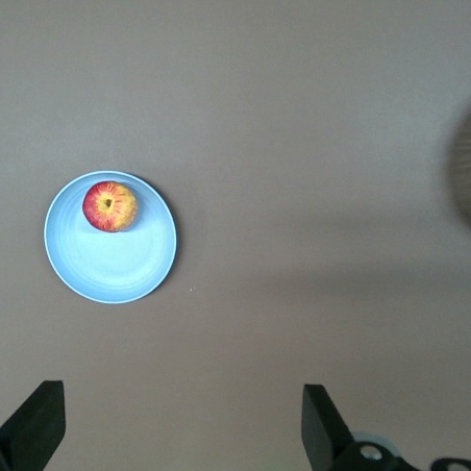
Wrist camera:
What is the separation between the fingertips and the apple in cm?
Answer: 42.9
